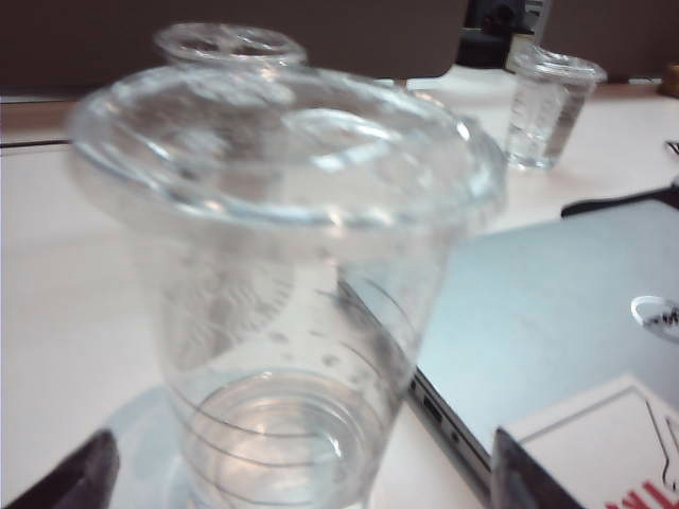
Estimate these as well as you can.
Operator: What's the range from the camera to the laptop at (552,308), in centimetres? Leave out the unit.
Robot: 27.7
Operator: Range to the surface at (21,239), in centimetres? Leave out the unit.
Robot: 31.6
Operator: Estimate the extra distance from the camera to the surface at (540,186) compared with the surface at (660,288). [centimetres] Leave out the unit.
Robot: 19.6
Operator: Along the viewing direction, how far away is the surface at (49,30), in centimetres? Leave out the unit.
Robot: 50.3
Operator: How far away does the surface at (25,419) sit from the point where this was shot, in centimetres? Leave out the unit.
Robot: 20.4
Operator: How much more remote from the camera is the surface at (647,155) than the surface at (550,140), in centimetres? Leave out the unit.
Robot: 12.3
